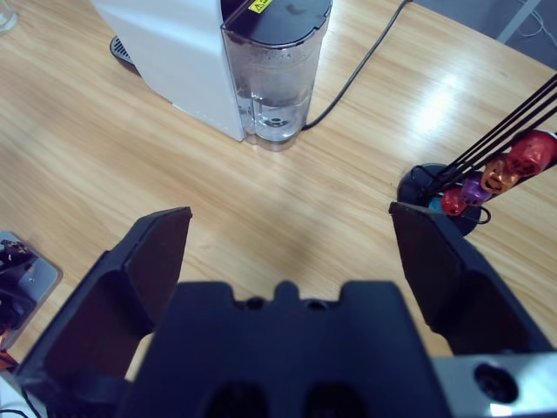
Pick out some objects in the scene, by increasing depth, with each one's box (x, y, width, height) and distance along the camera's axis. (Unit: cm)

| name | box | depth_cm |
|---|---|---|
| white coffee machine | [91, 0, 241, 150] | 24.8 |
| clear glass | [223, 22, 104, 122] | 25.7 |

